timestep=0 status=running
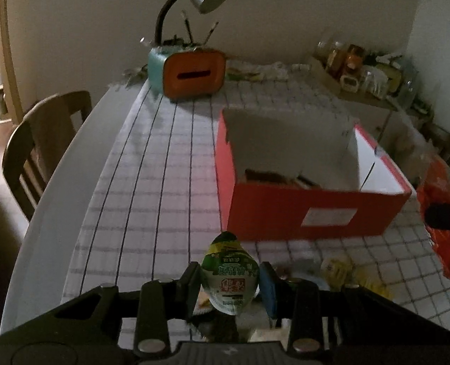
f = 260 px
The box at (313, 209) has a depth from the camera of 0.328 m.
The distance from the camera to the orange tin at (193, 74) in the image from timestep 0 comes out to 0.675 m.
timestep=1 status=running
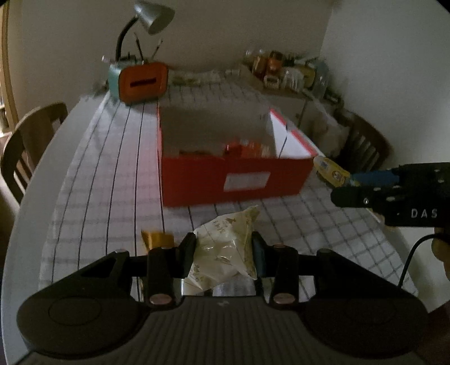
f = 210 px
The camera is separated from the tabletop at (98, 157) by 0.426 m.
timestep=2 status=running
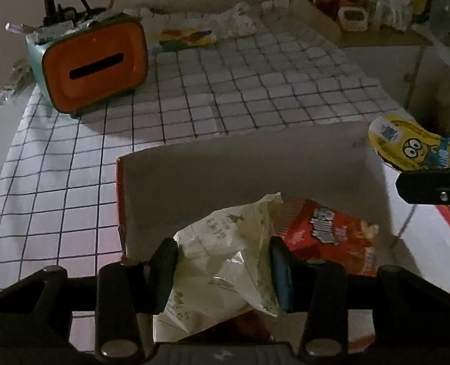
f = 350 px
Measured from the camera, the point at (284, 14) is 0.866 m away.
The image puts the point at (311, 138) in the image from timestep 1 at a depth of 1.108 m.
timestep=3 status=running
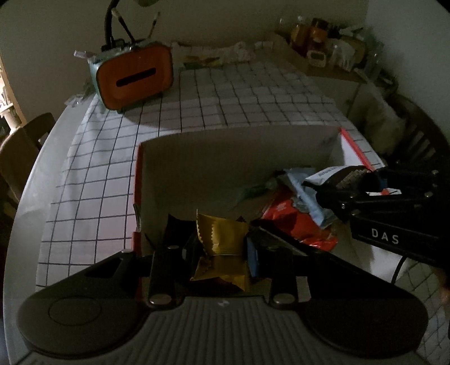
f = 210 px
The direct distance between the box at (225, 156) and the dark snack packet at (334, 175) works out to 0.144 m.
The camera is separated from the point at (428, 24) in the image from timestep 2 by 0.814 m.
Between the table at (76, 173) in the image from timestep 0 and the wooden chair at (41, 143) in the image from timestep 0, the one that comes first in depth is the table.
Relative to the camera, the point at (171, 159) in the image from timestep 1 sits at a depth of 0.284 m.
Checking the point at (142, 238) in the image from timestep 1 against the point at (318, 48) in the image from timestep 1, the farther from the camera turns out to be the point at (318, 48) in the image from timestep 1.
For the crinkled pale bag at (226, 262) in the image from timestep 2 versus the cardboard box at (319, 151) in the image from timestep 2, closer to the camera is the crinkled pale bag.
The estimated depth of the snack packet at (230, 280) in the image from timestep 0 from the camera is 0.134 m.
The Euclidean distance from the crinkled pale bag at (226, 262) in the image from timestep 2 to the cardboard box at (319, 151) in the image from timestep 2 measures 0.260 m.
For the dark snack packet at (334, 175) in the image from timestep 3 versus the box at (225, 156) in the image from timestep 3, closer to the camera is the dark snack packet.
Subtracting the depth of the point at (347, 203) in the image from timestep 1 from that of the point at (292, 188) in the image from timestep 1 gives 0.259 m.
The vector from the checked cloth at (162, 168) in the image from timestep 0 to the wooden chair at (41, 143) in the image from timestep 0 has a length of 0.427 m.
